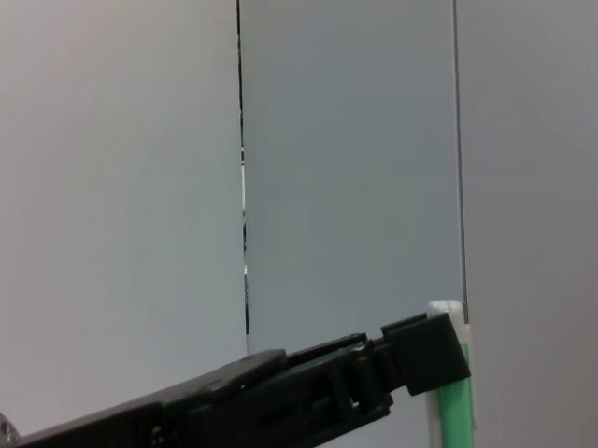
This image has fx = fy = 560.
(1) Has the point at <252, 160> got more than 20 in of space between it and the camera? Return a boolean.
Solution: True
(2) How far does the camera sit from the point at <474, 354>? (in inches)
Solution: 19.0 in.
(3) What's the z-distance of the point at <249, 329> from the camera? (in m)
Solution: 0.823 m.
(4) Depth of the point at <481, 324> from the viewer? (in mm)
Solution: 477 mm.
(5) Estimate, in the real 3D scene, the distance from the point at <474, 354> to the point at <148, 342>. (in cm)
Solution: 44.1 cm.
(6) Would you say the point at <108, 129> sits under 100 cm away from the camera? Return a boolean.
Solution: True
